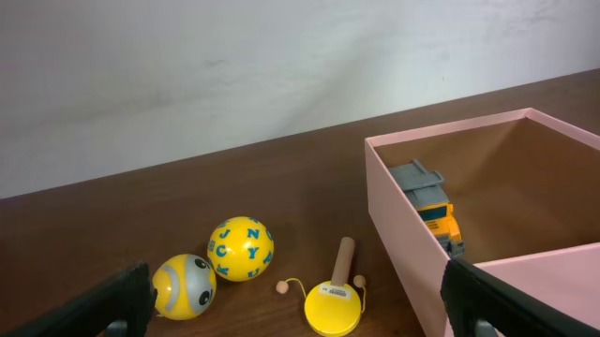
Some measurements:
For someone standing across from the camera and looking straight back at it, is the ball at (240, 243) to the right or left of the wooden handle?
right
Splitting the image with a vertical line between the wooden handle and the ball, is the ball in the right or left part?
left
